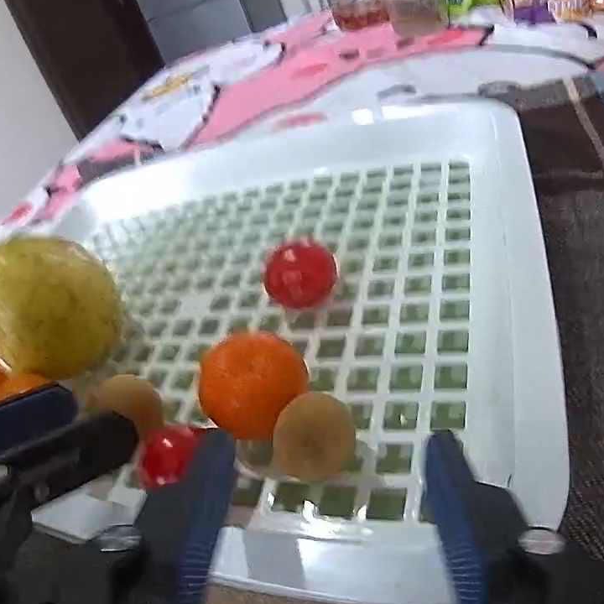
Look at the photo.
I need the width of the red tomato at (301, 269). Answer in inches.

I'd say 1.2 inches.

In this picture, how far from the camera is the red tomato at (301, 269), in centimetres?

Approximately 20.6 centimetres.

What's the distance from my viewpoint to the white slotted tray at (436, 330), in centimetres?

19.0 centimetres.

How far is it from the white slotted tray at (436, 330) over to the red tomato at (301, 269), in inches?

~2.3 inches

